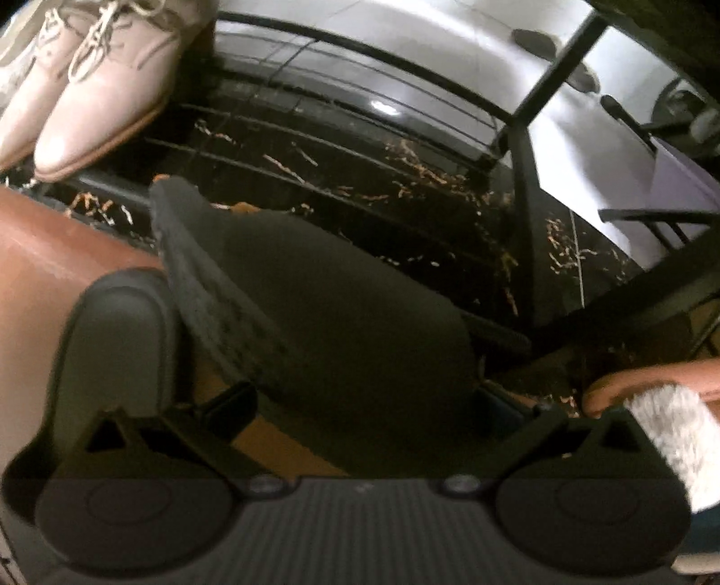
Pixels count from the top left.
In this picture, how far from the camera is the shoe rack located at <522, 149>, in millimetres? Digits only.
293
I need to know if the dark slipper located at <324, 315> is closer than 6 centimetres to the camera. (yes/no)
no
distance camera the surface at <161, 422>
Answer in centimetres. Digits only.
7.9
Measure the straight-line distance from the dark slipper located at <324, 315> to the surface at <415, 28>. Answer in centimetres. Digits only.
74.0
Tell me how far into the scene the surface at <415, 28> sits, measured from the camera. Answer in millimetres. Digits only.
522
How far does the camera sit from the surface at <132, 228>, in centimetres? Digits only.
20.1
